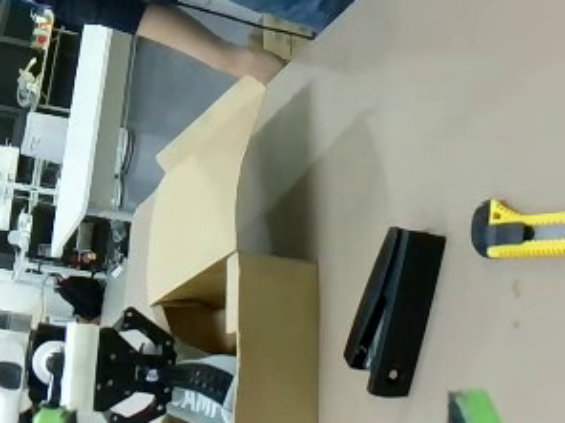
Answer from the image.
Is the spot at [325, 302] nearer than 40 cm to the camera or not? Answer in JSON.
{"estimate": false}

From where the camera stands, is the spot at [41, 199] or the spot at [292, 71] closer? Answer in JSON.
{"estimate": "spot at [292, 71]"}

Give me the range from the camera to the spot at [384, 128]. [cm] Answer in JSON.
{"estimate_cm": 57.6}

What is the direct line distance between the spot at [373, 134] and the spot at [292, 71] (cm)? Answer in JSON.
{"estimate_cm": 20.3}

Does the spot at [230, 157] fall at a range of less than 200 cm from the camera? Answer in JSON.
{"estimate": true}

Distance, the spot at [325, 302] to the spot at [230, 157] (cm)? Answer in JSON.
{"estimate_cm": 18.0}

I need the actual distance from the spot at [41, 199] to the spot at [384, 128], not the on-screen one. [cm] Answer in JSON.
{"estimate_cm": 435.9}

